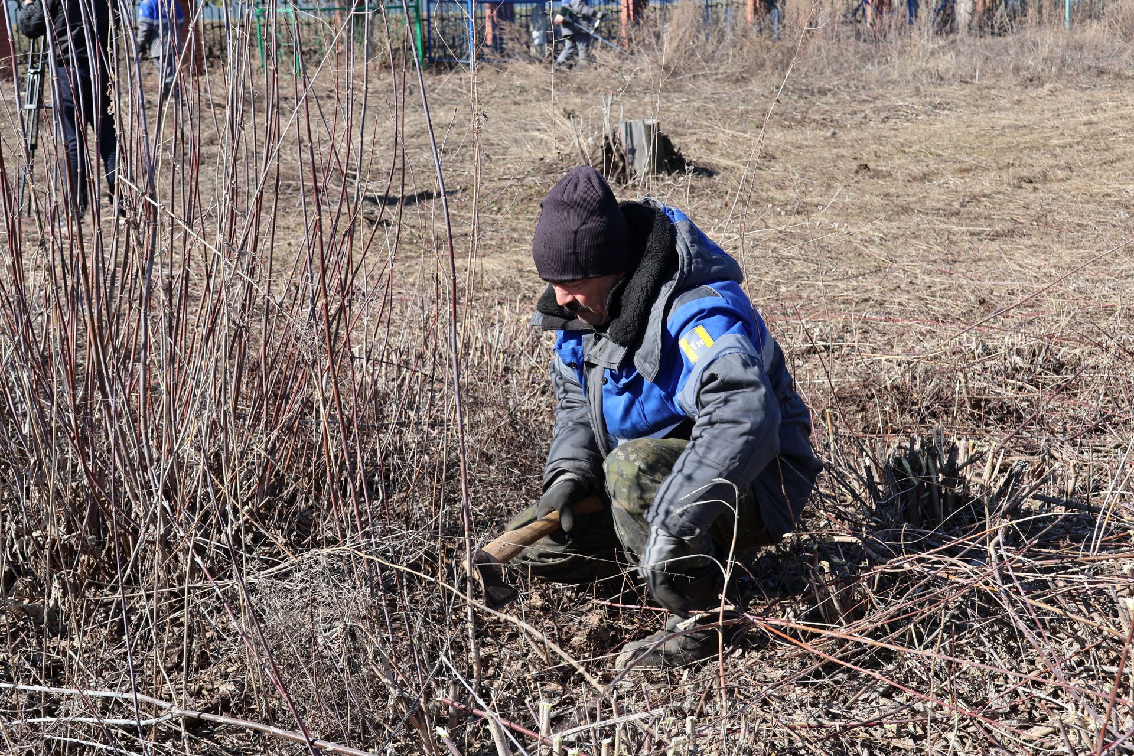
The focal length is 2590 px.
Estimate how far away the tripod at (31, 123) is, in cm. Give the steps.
Opposite edges: (34, 38), (23, 204)
True size ≈ 30.7 cm
Apparent size = √((34 − 23)² + (204 − 38)²) = 166 px
Depth = focal length × true size / apparent size = 2590 × 30.7 / 166 = 479.0 cm
